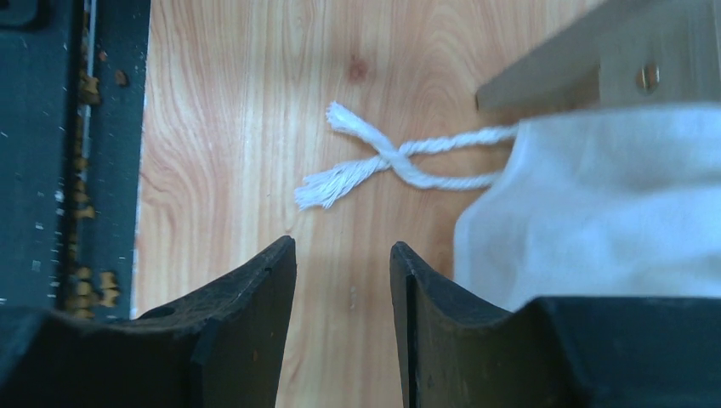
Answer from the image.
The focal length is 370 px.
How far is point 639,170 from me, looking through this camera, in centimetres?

Point 639,170 sits about 11.4 centimetres away.

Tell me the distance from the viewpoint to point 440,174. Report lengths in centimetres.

The depth is 21.8 centimetres.

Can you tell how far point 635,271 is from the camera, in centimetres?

10.9 centimetres, roughly.

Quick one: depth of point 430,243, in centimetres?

I'd estimate 21.6 centimetres.

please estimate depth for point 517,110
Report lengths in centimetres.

It's about 22.5 centimetres away.

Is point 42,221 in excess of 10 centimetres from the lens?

yes

